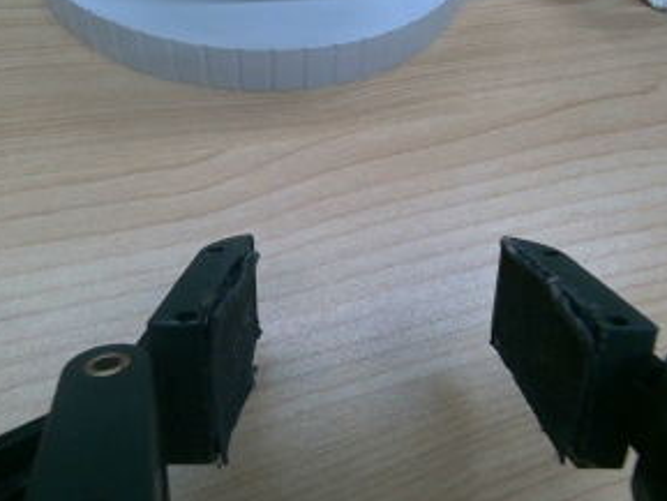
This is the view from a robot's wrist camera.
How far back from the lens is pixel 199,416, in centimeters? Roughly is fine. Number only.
7
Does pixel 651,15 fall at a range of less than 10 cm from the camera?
no
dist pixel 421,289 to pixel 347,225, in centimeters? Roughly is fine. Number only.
3
